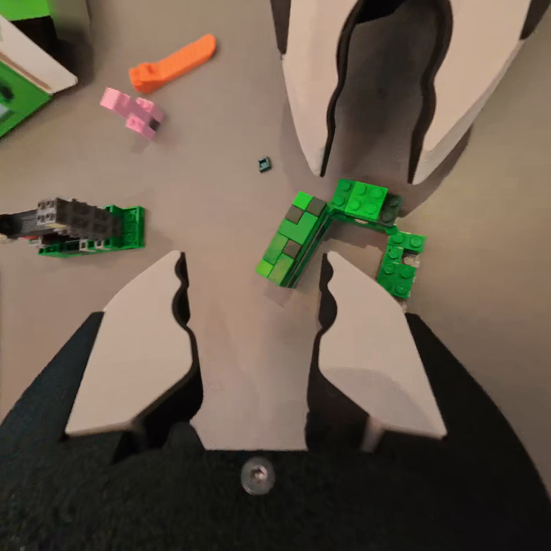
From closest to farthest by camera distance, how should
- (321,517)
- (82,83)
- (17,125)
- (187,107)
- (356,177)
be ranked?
(321,517) → (356,177) → (187,107) → (82,83) → (17,125)

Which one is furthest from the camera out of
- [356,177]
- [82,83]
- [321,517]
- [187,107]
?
[82,83]

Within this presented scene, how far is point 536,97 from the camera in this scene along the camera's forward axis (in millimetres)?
154

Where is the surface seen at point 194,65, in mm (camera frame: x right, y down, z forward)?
(-62, -159, 214)

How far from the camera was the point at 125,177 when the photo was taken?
22.8cm

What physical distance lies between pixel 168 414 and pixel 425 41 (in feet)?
0.737

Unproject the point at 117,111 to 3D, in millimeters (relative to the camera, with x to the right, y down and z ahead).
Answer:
(-109, -113, 190)

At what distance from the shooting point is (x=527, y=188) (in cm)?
15.2

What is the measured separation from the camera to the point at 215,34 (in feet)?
0.699

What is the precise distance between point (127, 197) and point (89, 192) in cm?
4.3

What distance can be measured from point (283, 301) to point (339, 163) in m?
0.092

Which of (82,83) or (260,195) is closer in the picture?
(260,195)

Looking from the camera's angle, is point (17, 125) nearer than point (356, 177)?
No

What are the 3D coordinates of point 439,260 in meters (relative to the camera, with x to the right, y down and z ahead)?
(0.086, -0.008, 0.161)

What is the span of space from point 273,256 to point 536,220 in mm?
128

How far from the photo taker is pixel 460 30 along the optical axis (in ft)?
0.345

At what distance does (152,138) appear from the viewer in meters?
0.223

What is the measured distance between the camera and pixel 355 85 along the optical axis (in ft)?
0.592

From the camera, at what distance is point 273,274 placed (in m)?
0.152

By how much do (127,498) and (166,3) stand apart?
1.064ft

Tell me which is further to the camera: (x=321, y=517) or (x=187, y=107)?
(x=187, y=107)

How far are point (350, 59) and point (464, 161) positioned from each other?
9.3cm

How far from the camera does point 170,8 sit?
228 millimetres
